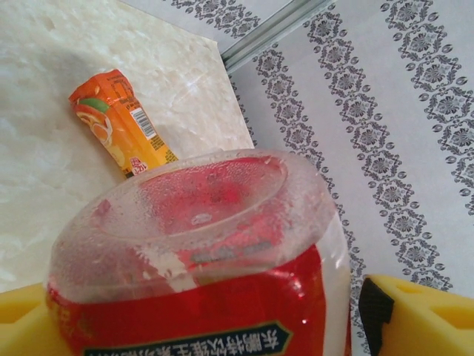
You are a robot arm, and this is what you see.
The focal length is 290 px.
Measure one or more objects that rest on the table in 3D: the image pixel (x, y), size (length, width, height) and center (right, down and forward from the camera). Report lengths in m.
orange snack packet: [107, 102]; [0.109, 0.041, 0.063]; [-0.129, -0.048, 0.313] m

